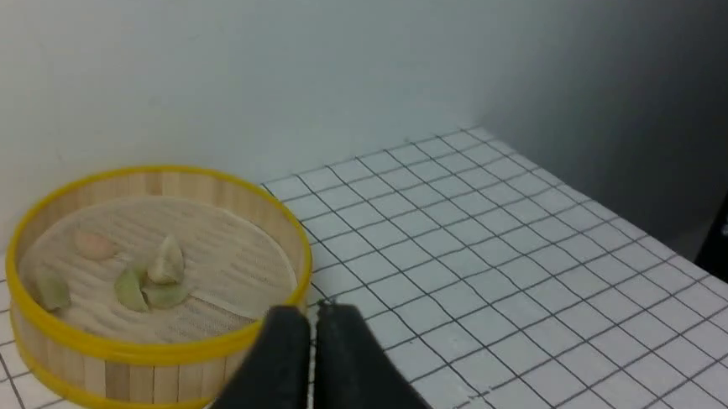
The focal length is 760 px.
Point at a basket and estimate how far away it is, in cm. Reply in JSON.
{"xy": [135, 371], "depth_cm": 55.0}
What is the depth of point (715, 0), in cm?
125.5
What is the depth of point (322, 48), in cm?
81.3
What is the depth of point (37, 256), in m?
0.64
